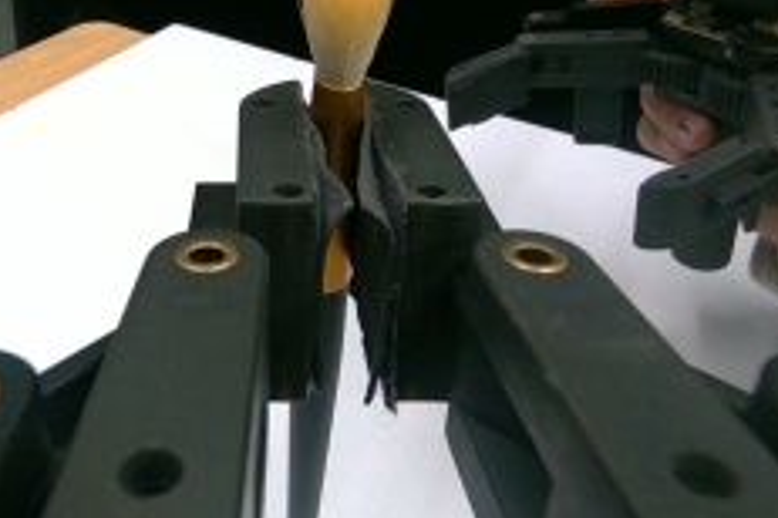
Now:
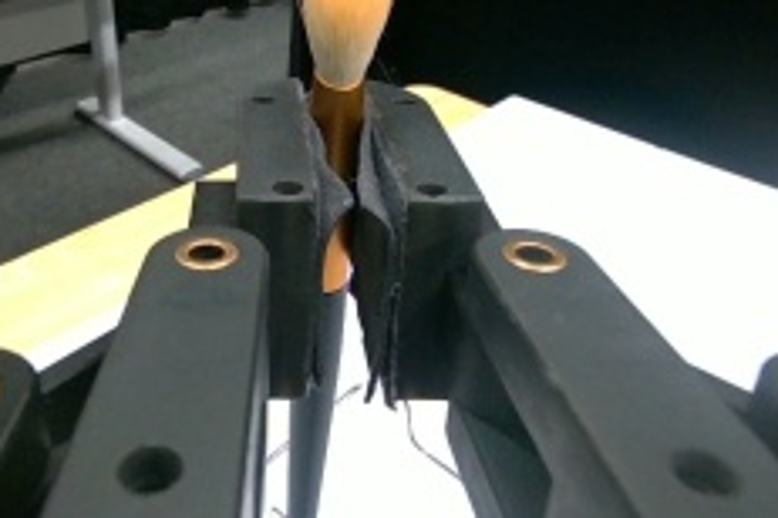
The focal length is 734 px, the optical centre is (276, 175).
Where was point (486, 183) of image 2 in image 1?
[136, 104]
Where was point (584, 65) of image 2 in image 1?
[287, 0]
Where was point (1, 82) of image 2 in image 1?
out of view
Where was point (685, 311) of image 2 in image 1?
hidden
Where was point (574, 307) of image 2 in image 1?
on the gripper
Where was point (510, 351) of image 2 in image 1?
on the gripper
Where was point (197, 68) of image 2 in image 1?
out of view
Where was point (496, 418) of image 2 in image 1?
on the gripper
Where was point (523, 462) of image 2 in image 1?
on the gripper
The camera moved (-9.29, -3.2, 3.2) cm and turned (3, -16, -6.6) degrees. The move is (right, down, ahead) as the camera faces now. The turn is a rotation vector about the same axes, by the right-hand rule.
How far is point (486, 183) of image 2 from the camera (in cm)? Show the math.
Same point in image 1: (136, 104)
Lens distortion: small
Without the rotation = (136, 104) rotated by (-3, 16, 6.6) degrees = (349, 140)
Parallax in x = 349 - 486 = -137 px
Pixels from centre = 349 - 276 = 73 px
Depth = (focal length * move right - pixels from centre * move ahead) / parallax = (734 * (-9.29) - 73 * 3.2) / (-137) = (-6818.86 - 233.6) / (-137) = -7052.46 / (-137) = 51.5 cm
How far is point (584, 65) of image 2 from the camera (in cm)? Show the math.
Same point in image 1: (287, 0)
Lens distortion: small
Without the rotation = (287, 0) rotated by (-3, 16, 6.6) degrees = (516, 48)
Parallax in x = 516 - 584 = -68 px
Pixels from centre = 516 - 276 = 240 px
Depth = (focal length * move right - pixels from centre * move ahead) / parallax = (734 * (-9.29) - 240 * 3.2) / (-68) = (-6818.86 - 768) / (-68) = -7586.86 / (-68) = 111.6 cm
